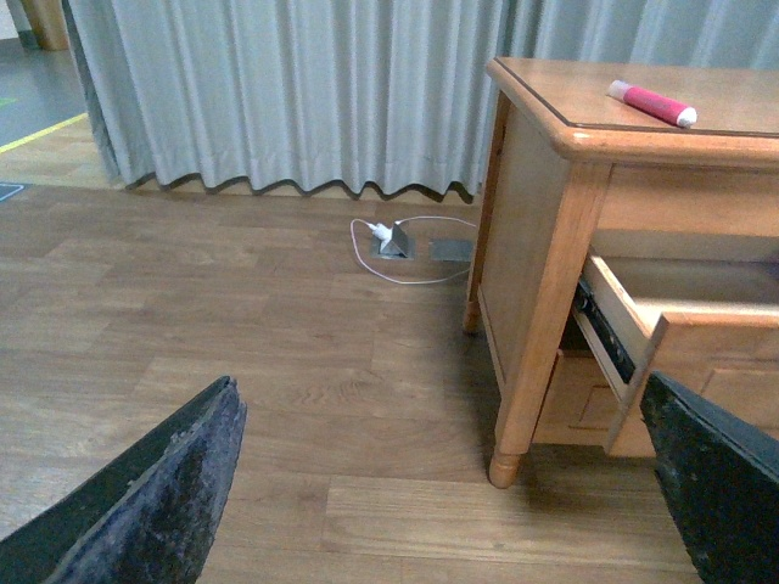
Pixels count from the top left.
**Question:** What's the offset between my fingertips and the pink marker located at column 654, row 102, per axis of my own frame? Give it in cm.
**Answer:** right by 22, up by 1 and forward by 37

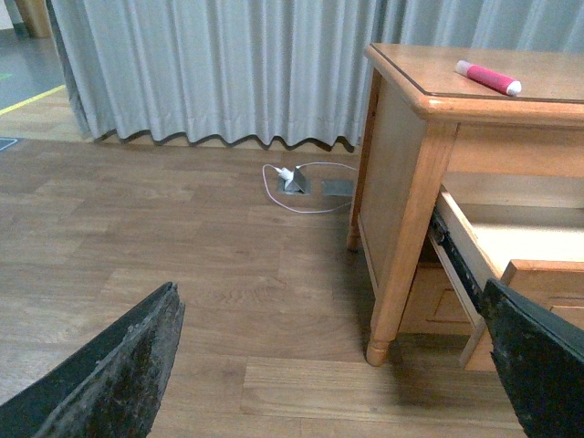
**Question:** What's the offset between my fingertips and the pink marker located at column 488, row 78, per axis of my own frame? Give it in cm.
**Answer:** right by 22, up by 0 and forward by 37

